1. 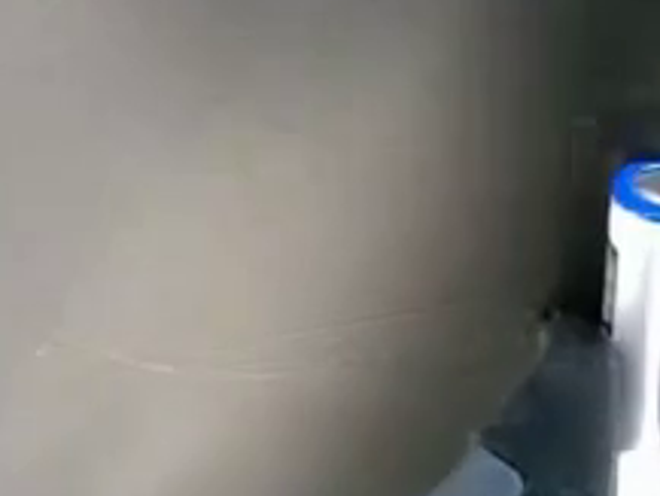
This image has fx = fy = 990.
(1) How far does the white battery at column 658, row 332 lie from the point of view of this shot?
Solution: 9.4 cm
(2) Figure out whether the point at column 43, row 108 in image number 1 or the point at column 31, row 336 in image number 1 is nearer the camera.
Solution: the point at column 43, row 108 in image number 1
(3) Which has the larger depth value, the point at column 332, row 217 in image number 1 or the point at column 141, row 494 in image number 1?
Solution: the point at column 141, row 494 in image number 1
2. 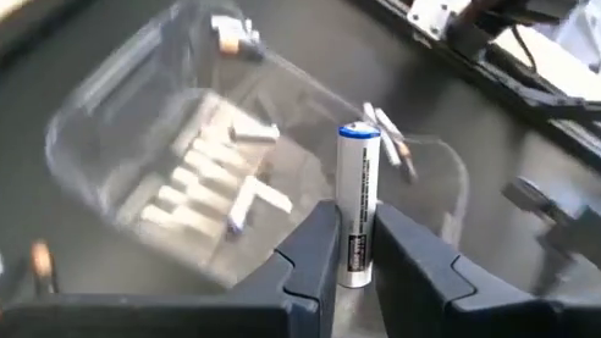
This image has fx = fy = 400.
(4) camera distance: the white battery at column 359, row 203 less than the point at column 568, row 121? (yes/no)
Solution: yes
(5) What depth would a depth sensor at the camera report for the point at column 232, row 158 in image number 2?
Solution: 36.7 cm
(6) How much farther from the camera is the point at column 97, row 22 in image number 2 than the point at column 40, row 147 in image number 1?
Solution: 26.8 cm
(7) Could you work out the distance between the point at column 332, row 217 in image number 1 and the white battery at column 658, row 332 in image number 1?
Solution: 3.4 cm
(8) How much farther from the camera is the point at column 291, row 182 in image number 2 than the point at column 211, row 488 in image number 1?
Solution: 24.6 cm
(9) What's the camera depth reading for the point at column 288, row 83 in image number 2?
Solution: 42.1 cm
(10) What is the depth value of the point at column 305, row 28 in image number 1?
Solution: 8.8 cm
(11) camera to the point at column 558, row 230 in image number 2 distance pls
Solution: 29.5 cm
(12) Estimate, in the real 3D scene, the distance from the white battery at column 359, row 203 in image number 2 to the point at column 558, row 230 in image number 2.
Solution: 27.4 cm
